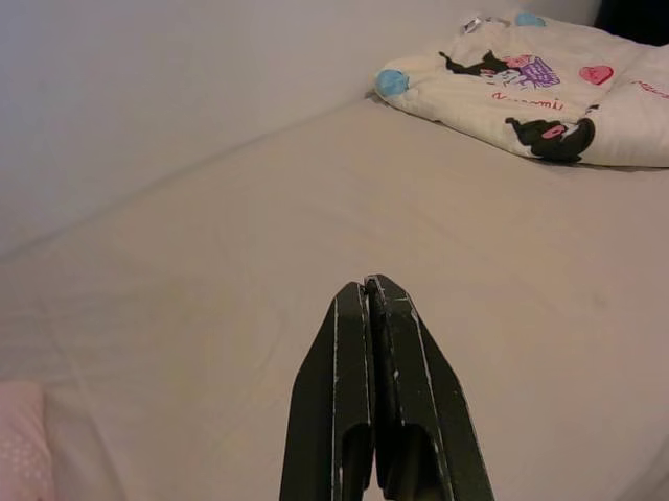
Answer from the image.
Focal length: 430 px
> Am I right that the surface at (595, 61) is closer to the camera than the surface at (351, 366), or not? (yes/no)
no
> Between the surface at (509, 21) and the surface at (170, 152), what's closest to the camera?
the surface at (170, 152)
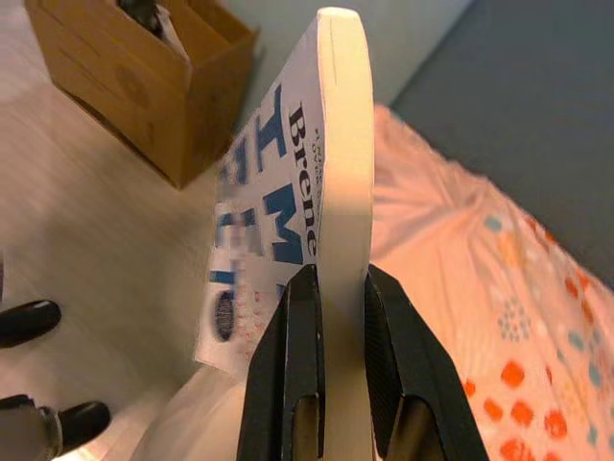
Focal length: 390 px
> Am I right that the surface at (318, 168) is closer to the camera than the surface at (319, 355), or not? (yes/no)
no
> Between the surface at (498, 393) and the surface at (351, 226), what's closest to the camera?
the surface at (351, 226)
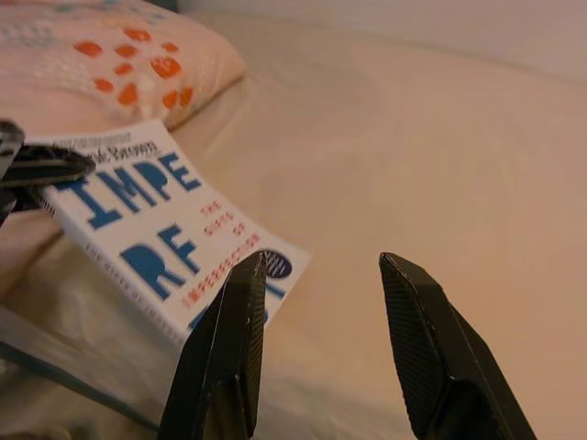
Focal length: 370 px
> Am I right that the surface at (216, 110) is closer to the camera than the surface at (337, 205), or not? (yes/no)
no
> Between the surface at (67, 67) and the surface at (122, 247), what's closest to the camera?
the surface at (122, 247)
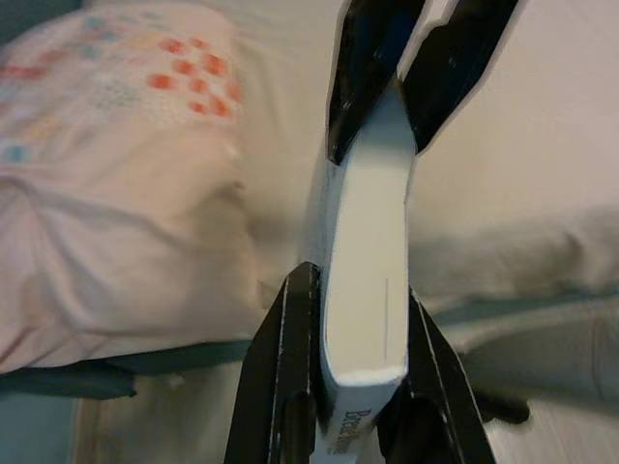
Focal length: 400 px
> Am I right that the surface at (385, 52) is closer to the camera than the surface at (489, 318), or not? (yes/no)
yes
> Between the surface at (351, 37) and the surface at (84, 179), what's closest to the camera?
the surface at (351, 37)
